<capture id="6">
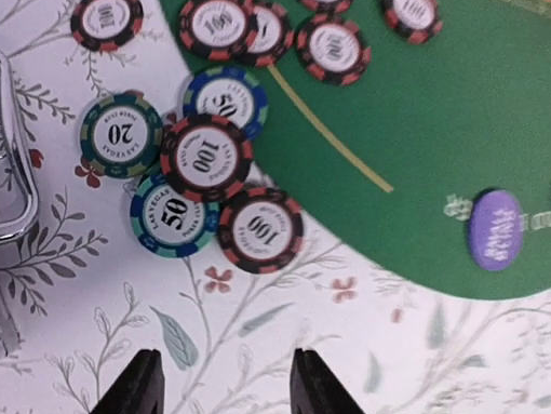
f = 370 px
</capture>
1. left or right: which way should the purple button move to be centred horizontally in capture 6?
left
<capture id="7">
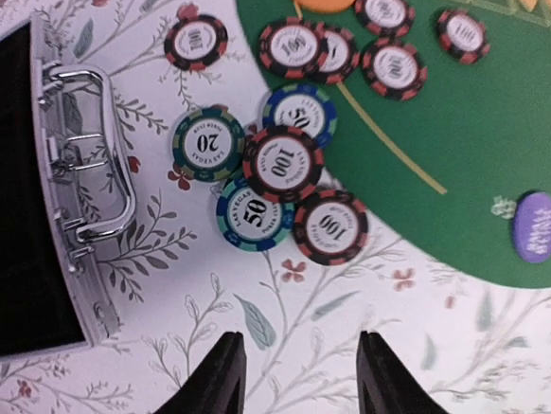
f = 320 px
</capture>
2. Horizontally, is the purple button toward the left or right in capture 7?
right
